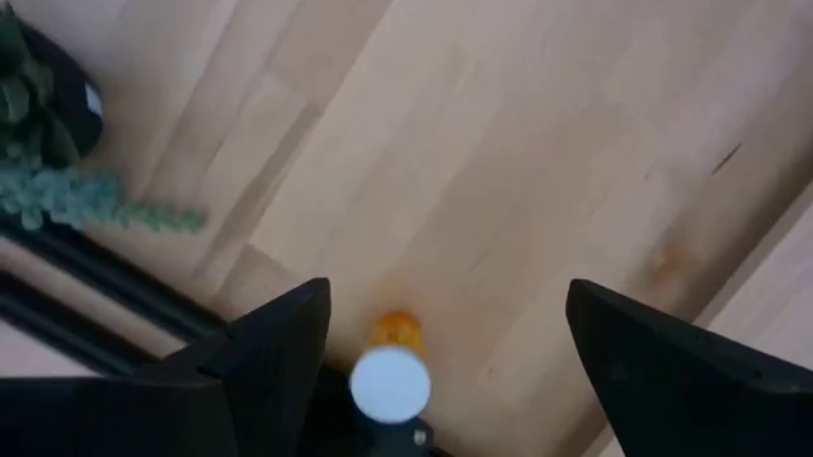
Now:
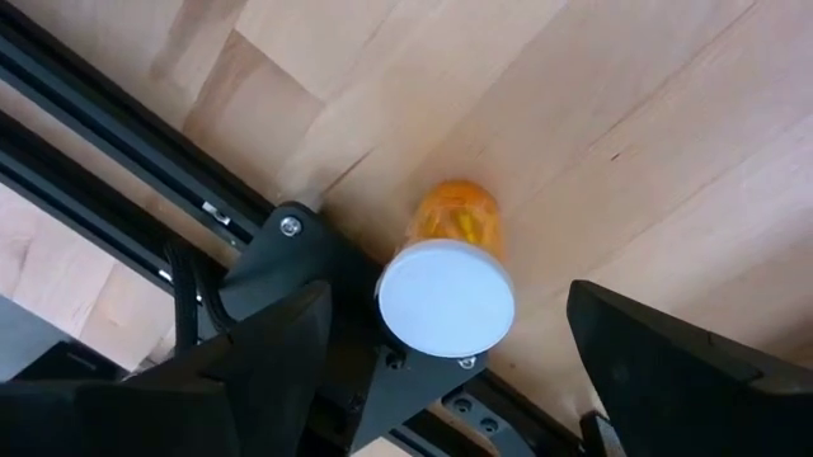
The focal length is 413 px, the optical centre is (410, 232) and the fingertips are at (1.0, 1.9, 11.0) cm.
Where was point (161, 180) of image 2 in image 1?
[189, 335]
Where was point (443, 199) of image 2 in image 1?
[383, 327]
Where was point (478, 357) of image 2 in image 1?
[426, 433]
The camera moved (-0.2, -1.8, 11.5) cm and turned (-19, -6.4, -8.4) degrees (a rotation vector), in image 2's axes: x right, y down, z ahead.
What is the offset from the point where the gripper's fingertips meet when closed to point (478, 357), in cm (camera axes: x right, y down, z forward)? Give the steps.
In image 1: (426, 433)
Lens distortion: small
With the camera's turn undone = (426, 433) rotated by (19, 6.4, 8.4) degrees = (452, 287)
Shift in y = 287 - 357 = -70 px
Pixels from centre = 287 - 232 = 55 px
Depth = (focal length * move down - pixels from centre * move ahead) / shift = (413 * (-1.8) - 55 * 11.5) / (-70) = (-743.4 - 632.5) / (-70) = -1375.9 / (-70) = 19.7 cm
Right of the camera = (x - centre x) * depth / focal length = (478 - 410) * 19.7 / 413 = 3.2 cm
Down from the camera = (y - centre y) * depth / focal length = (357 - 232) * 19.7 / 413 = 6.0 cm
From the fingertips = (right, down, depth) - fingertips = (3.2, 6.0, 19.7) - (1.0, 1.9, 11.0) = (2.2, 4.1, 8.7) cm
Between the fingers? no
